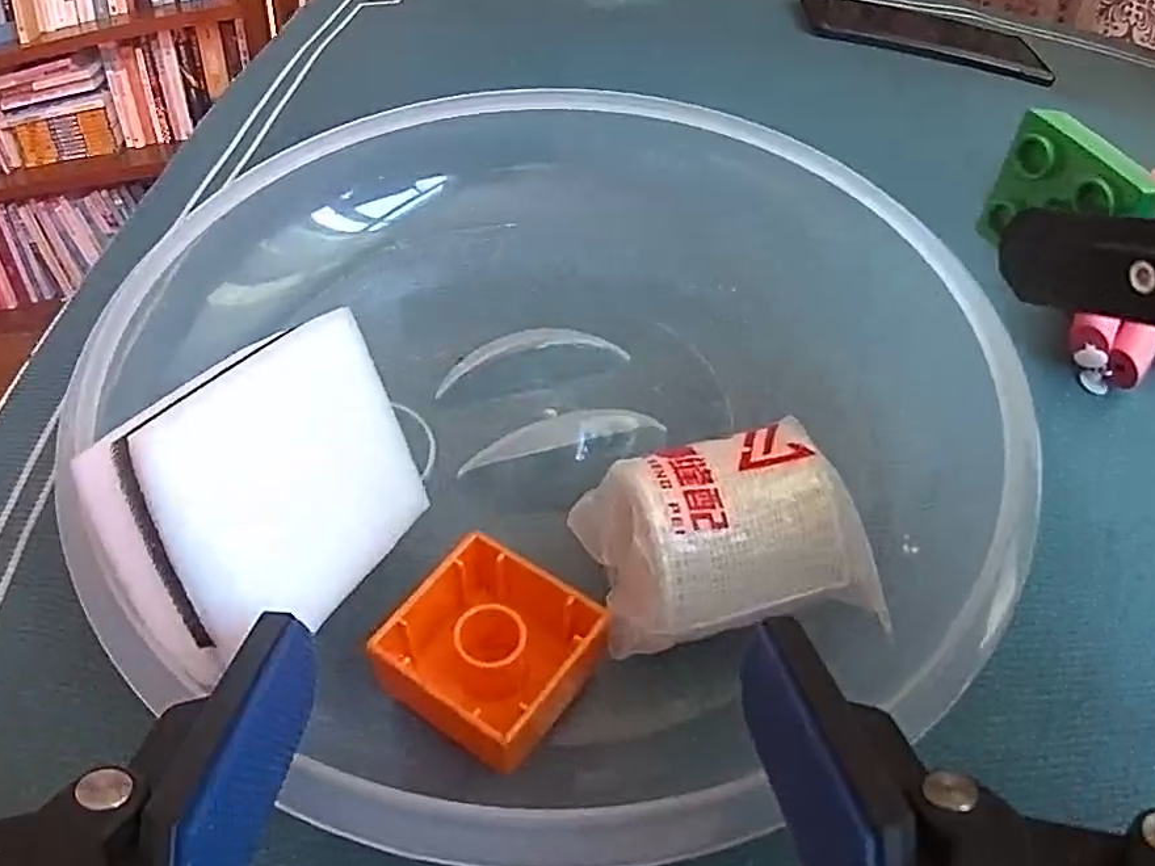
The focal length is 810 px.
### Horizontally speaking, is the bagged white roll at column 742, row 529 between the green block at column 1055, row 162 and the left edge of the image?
yes

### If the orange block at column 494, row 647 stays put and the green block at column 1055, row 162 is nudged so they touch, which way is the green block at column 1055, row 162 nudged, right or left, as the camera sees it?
left

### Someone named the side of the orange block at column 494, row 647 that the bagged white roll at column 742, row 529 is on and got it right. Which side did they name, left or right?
right

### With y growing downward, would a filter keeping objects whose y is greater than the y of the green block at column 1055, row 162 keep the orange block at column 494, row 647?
yes

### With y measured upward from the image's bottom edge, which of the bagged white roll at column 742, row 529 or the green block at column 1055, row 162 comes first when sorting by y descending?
the green block

